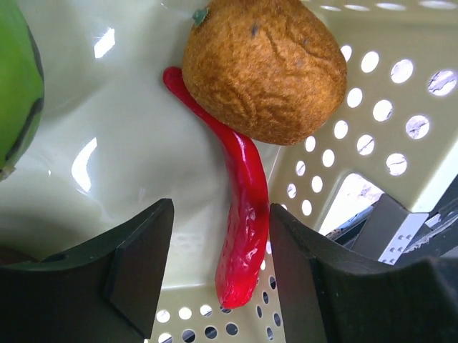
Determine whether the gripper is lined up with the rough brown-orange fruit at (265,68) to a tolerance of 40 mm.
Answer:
No.
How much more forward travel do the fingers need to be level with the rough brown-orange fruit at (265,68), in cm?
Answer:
Estimated 0.6 cm.
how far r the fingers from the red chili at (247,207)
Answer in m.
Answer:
The gap is 0.015 m.
